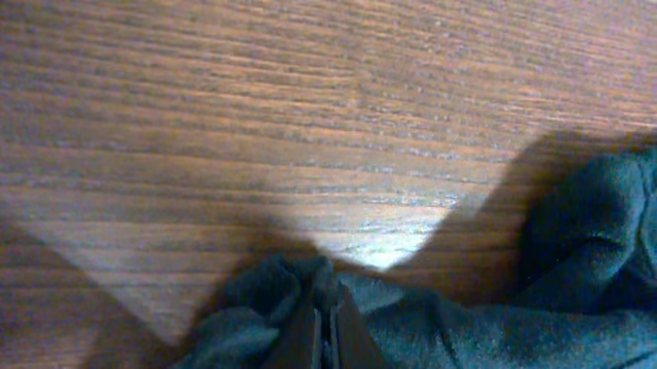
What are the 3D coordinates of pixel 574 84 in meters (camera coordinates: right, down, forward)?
(0.096, -0.040, 0.129)

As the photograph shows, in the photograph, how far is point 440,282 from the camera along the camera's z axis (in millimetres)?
121

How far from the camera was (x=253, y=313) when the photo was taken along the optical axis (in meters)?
0.09

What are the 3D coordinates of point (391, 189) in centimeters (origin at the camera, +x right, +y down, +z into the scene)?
(2.0, 0.1, 11.2)

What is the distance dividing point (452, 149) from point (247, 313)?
0.279 feet

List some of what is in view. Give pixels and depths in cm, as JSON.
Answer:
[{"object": "dark fabric", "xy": [278, 292], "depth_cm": 9.6}]

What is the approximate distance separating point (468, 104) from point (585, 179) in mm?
56

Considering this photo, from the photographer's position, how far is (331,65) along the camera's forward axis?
0.10 meters

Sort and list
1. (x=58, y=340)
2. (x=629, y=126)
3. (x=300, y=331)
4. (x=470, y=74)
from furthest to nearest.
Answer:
(x=629, y=126) > (x=470, y=74) > (x=58, y=340) > (x=300, y=331)

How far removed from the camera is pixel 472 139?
11.9 cm

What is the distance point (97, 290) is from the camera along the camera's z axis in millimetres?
89

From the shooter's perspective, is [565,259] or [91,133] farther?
[565,259]

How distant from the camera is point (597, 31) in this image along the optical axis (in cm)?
12.9

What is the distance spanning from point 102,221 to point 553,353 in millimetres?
142

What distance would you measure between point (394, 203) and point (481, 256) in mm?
43

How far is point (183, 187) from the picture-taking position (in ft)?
0.30

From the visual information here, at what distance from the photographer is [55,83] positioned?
0.08 meters

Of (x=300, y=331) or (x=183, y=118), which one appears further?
(x=183, y=118)
